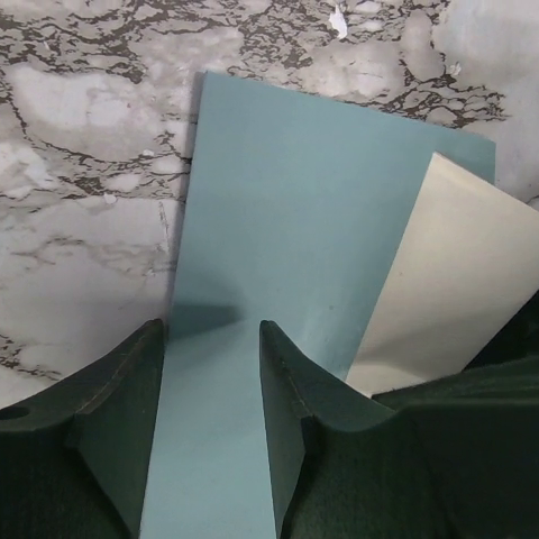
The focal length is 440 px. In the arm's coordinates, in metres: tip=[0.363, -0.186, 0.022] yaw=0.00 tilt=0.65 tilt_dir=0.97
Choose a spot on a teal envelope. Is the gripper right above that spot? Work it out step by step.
Teal envelope: pixel (304, 188)
Spot straight below the gripper: (200, 319)
Offset right in the image ≈ 0.039 m
Offset up in the image ≈ 0.044 m
Image right, in the arm's axes = (cos(yaw), sin(yaw)) = (cos(0.00), sin(0.00)) = (1.000, 0.000)
Image up, in the arm's axes = (-sin(yaw), cos(yaw)) = (0.000, 1.000)
Move = offset right × image right + offset up × image up = 0.039 × (1.000, 0.000) + 0.044 × (0.000, 1.000) = (0.039, 0.044) m
Target = tip + move = (0.363, -0.186) + (0.039, 0.044) = (0.402, -0.142) m
Distance to move = √(0.039² + 0.044²) = 0.059 m
Lined up (within 0.02 m)? 0.059 ≥ 0.02, so no
